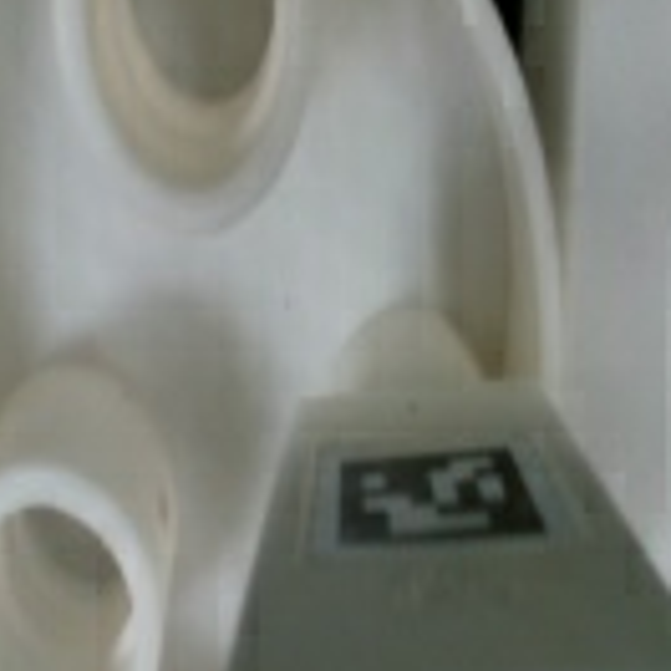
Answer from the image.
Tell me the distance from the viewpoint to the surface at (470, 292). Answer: about 137 mm
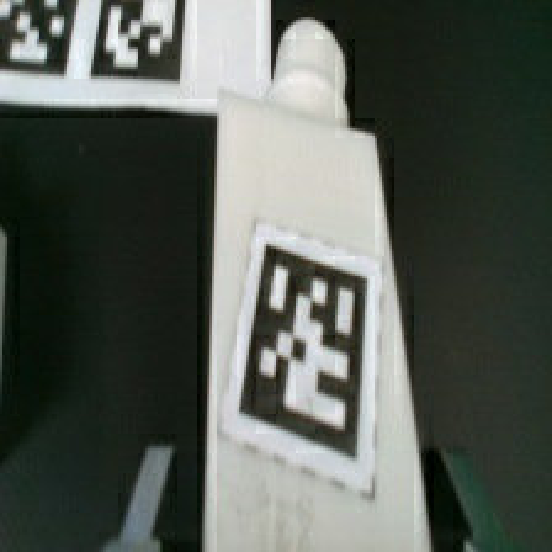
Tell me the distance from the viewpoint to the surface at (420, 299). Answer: about 192 mm
